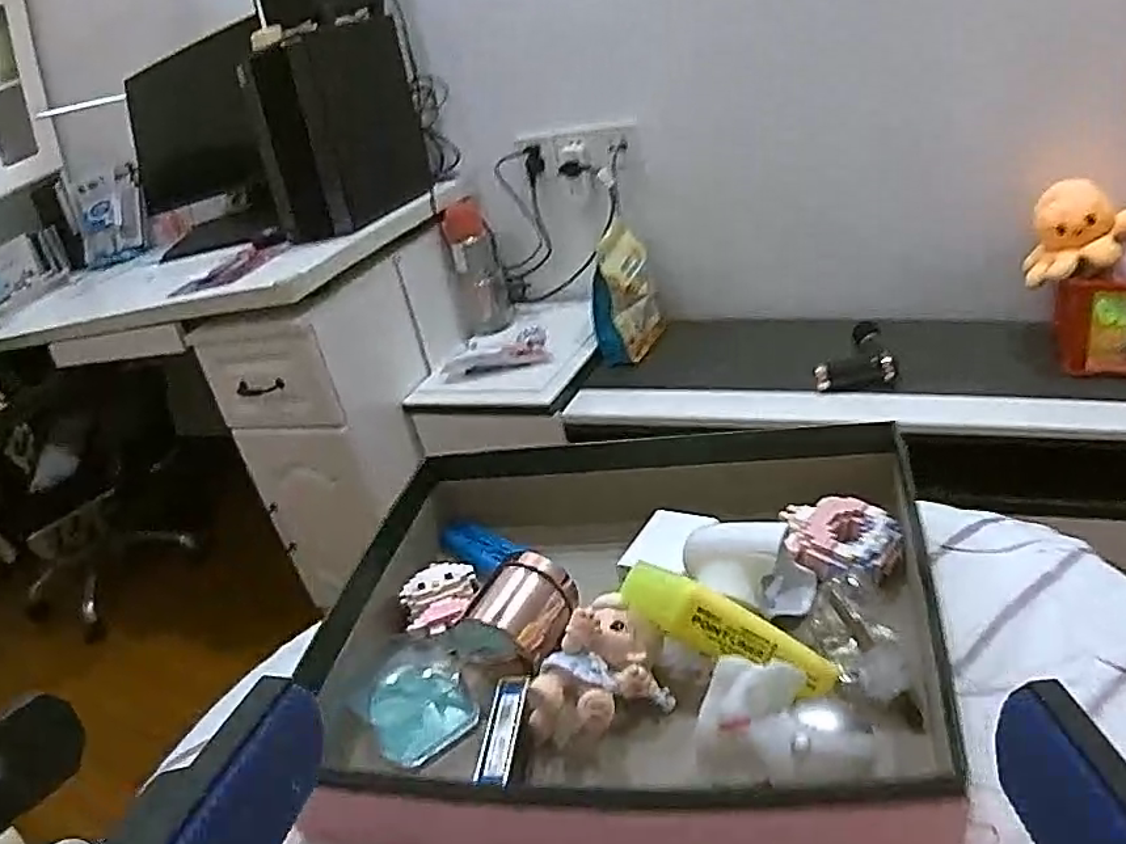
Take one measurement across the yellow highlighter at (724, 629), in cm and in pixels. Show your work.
Physical span ≈ 10.4 cm
Opposite edges: (624, 579), (835, 684)
Apparent span = √((835 - 624)² + (684 - 579)²) = 236 px
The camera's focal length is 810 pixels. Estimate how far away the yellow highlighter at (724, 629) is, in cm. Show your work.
Depth = focal length · physical span / apparent span = 810 · 10.4 / 236 = 35.7 cm
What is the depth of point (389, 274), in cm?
132.6
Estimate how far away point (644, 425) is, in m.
1.249
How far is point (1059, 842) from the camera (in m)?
0.086
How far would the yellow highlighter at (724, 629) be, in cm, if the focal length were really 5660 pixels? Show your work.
Depth = focal length · physical span / apparent span = 5660 · 10.4 / 236 = 249.4 cm
